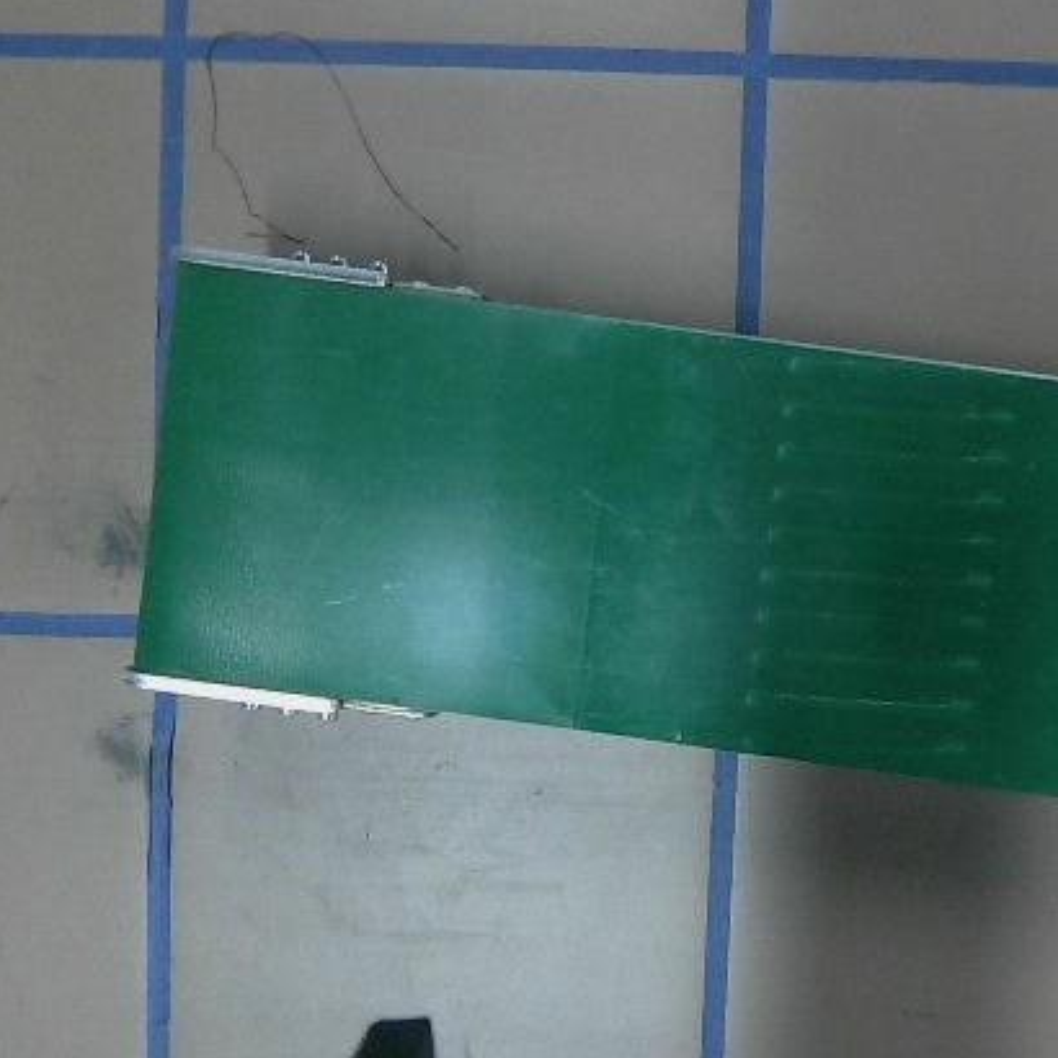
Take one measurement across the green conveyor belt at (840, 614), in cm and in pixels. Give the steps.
Actual size ≈ 14.5 cm
Opposite edges: (821, 759), (875, 358)
Size in pixels = √((875 - 821)² + (759 - 358)²) = 405 px
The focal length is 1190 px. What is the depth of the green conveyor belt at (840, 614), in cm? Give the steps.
Depth = focal length × actual size / size in pixels = 1190 × 14.5 / 405 = 42.6 cm
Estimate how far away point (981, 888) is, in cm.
50.5
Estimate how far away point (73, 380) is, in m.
0.503
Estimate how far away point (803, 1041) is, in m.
0.510
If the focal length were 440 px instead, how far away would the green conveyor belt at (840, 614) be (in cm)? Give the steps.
Depth = focal length × actual size / size in pixels = 440 × 14.5 / 405 = 15.8 cm
